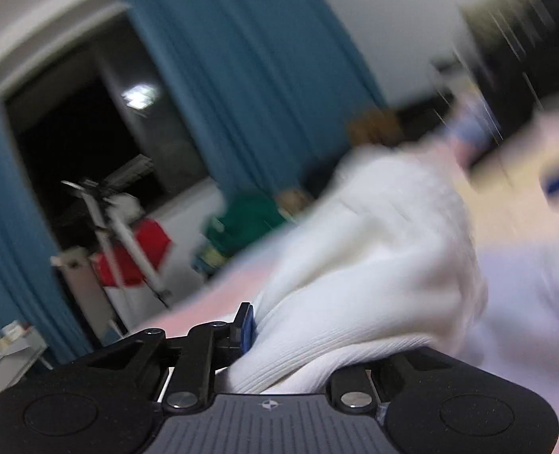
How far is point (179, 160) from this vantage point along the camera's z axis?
1.83 m

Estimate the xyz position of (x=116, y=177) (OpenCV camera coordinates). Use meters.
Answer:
(-1.121, -0.356, 1.816)

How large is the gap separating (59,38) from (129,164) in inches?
45.67

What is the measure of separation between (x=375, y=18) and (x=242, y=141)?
1185 millimetres

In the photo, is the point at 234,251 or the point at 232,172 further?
the point at 232,172

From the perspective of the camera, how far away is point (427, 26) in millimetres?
1194

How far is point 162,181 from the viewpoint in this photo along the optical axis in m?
1.81

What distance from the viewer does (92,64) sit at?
161.3cm

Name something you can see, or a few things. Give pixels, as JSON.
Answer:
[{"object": "white ribbed knit garment", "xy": [379, 251]}]

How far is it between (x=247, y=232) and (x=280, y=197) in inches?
19.04

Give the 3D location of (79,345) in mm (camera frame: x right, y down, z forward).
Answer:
(-1319, 773, 1520)

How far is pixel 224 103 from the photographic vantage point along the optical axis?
1.66 metres

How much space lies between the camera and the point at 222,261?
142.5cm

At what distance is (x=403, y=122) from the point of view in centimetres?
164.5

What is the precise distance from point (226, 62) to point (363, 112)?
0.98m

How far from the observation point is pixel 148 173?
6.130 feet

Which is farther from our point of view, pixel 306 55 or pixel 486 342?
pixel 306 55

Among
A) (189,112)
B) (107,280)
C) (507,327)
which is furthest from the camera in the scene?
(189,112)
